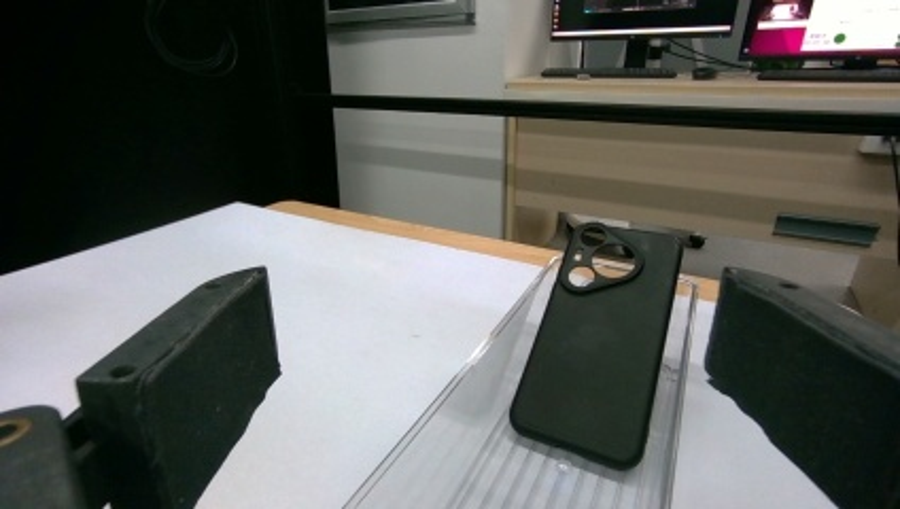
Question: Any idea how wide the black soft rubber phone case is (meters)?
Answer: roughly 0.075 meters

